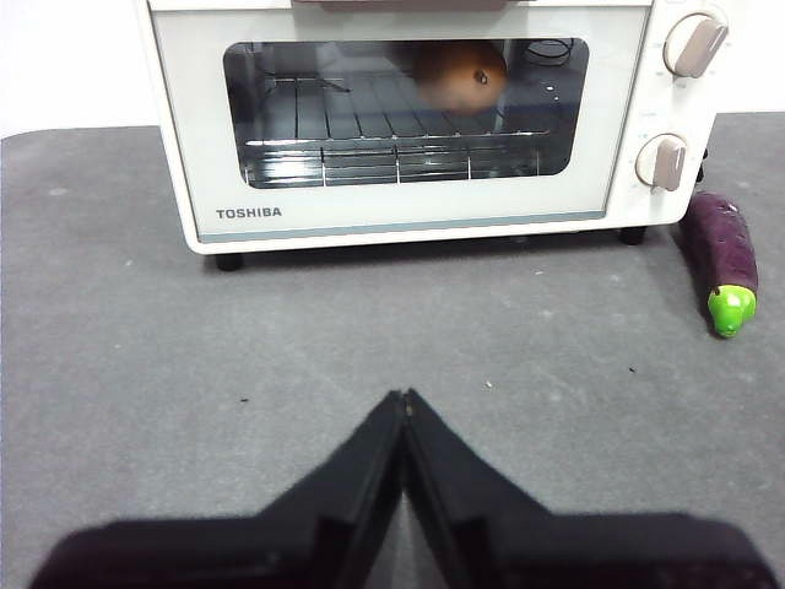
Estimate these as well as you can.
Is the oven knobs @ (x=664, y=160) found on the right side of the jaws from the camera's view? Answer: Yes
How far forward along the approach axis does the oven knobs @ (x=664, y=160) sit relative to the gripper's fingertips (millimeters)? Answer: 284 millimeters.
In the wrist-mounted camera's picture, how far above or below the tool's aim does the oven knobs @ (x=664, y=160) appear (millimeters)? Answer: 24 millimeters up relative to the gripper axis.
